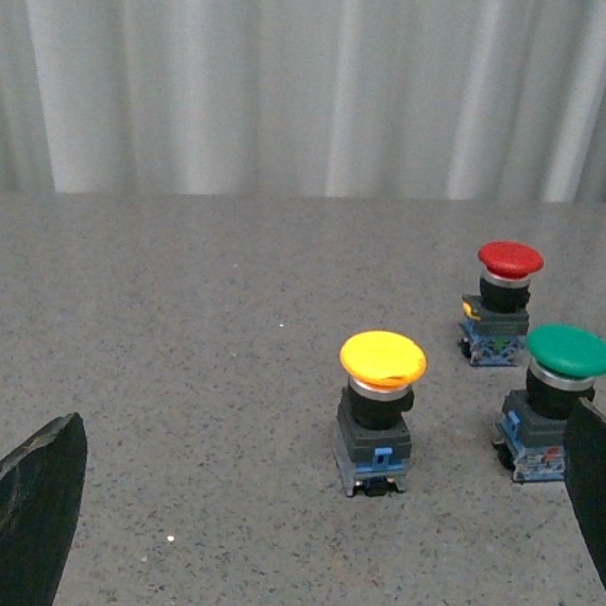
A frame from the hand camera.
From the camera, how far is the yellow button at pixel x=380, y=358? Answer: Around 25.7 cm.
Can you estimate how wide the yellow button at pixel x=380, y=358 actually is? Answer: Around 3.7 cm.
